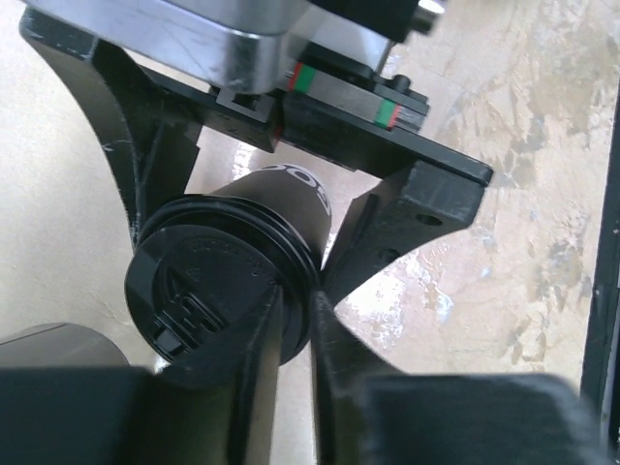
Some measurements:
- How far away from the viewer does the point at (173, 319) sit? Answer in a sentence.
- The z-distance from the camera to the point at (173, 319) is 0.169 meters.
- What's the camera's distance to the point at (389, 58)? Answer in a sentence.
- The scene depth at the point at (389, 58) is 0.318 meters.
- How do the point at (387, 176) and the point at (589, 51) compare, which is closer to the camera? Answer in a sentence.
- Of the point at (387, 176) and the point at (589, 51), the camera is closer to the point at (387, 176).
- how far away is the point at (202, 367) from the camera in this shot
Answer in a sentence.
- In this image, the depth of the point at (202, 367) is roughly 0.074 meters.
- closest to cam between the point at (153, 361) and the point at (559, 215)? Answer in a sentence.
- In the comparison between the point at (153, 361) and the point at (559, 215), the closer to the camera is the point at (153, 361).
